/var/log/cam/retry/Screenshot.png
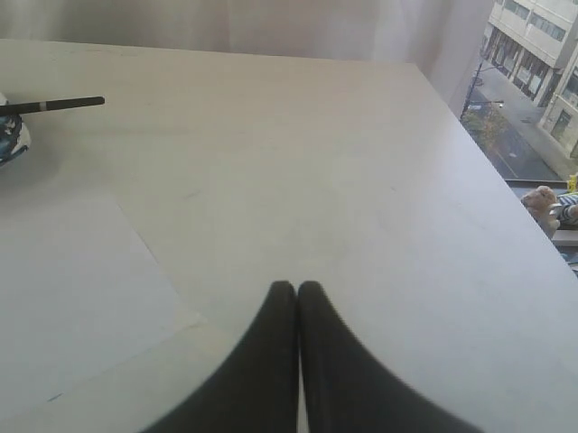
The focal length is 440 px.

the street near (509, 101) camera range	2486 mm
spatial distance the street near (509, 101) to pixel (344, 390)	2766 mm
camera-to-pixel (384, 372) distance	74 mm
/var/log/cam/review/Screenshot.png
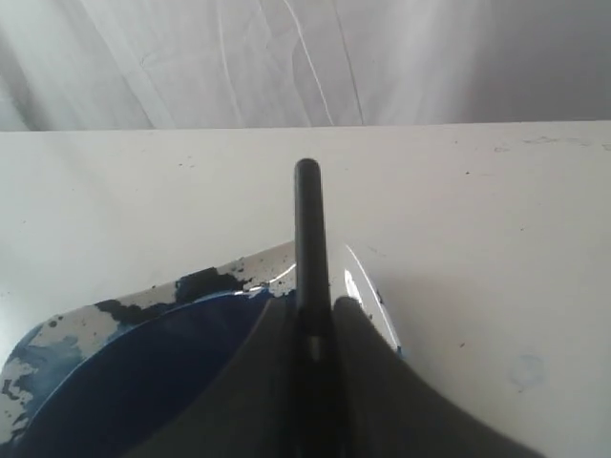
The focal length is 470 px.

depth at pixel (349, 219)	346 mm
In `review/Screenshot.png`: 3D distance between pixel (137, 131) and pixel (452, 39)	449 mm
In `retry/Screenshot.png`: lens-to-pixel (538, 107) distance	2448 mm
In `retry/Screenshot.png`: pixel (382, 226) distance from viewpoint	384 mm
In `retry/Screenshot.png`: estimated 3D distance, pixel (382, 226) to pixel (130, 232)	208 mm
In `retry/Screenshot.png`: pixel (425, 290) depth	328 mm
